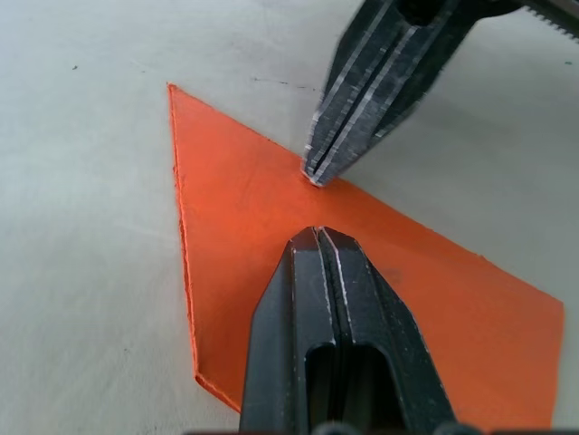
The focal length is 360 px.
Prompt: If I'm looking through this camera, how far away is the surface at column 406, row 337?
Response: About 2.4 in.

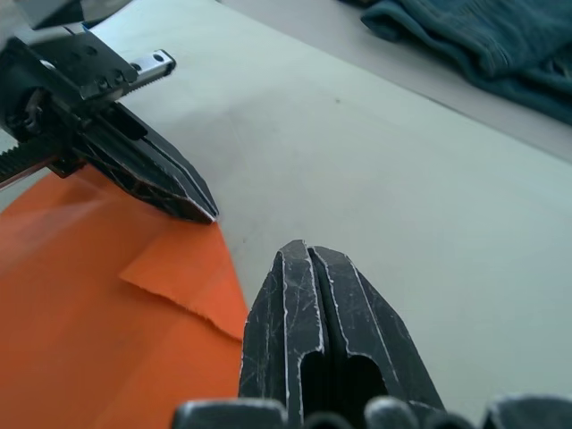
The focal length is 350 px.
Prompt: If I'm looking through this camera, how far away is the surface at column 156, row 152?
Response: About 6.3 in.

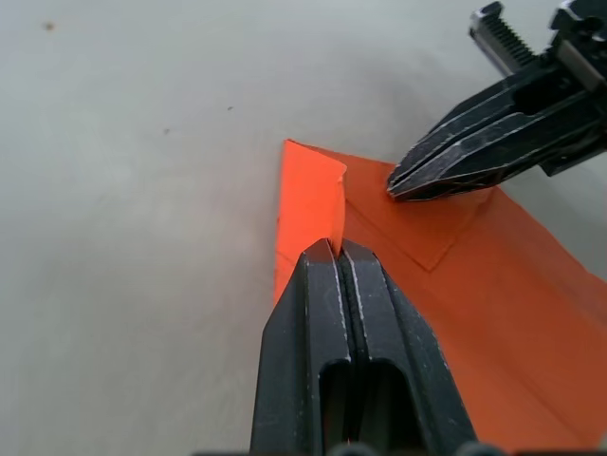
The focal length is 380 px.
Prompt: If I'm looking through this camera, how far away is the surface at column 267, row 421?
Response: About 2.1 in.

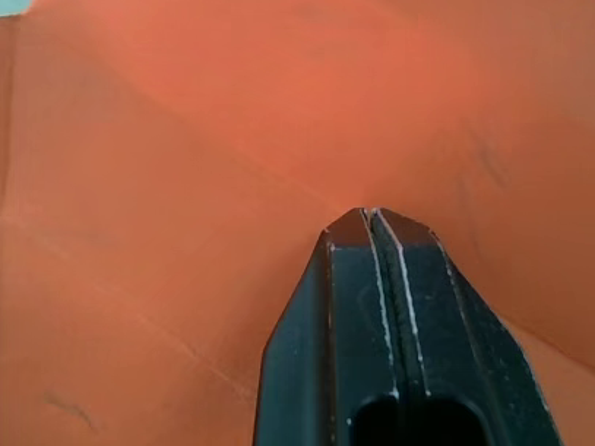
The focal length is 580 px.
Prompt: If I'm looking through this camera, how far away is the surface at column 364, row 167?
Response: About 4.1 in.

